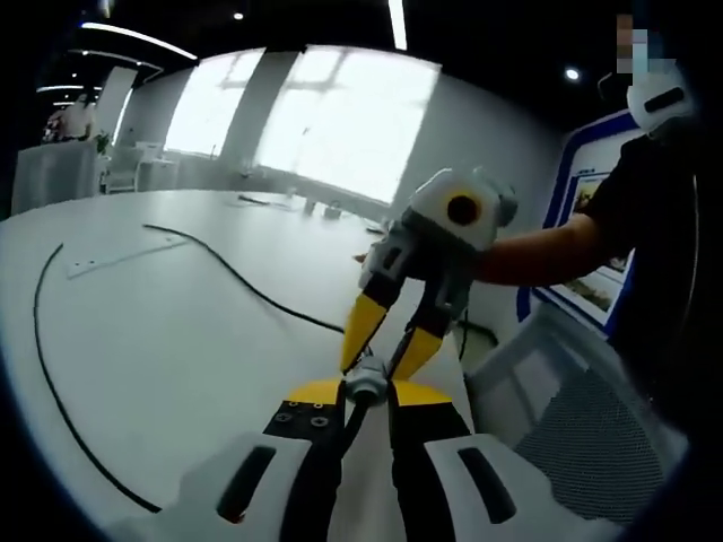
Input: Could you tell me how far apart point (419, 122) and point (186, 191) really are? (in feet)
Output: 7.2
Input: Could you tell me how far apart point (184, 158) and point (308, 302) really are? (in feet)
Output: 12.0
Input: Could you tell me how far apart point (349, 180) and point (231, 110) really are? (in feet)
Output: 6.9
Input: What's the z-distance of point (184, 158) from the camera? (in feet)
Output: 7.9
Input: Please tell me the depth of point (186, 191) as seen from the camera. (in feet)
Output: 2.9
